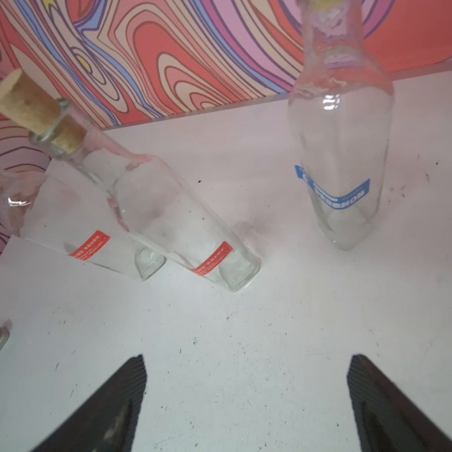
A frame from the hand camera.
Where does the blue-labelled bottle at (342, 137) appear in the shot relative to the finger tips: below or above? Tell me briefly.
The blue-labelled bottle at (342, 137) appears above the finger tips in the shot.
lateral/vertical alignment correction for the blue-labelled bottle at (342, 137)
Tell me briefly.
Jog 0.059 m right and 0.062 m up.
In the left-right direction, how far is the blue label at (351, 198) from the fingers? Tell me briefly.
It's 0.084 m right.
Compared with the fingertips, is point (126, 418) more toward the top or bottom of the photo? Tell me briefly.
Point (126, 418) is nearer the bottom of the photo than the fingertips.
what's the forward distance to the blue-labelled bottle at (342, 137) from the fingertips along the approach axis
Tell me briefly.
About 0.107 m along the axis.
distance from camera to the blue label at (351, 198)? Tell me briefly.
Close to 0.210 m.
